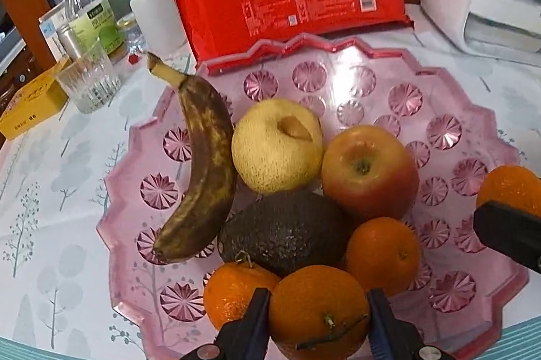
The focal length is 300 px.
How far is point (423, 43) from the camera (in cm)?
33.2
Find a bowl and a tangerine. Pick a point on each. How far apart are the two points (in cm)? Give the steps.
Bowl: pixel (461, 282), depth ≈ 15.5 cm
Tangerine: pixel (319, 312), depth ≈ 9.8 cm
Difference across the image ≈ 8.4 cm
Depth difference = 15.5 - 9.8 = 5.7 cm
Distance = sqrt(difference across the image^2 + depth difference^2) = sqrt(8.4^2 + 5.7^2) = 10.2 cm
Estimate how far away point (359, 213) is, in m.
0.182
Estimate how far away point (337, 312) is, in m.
0.098
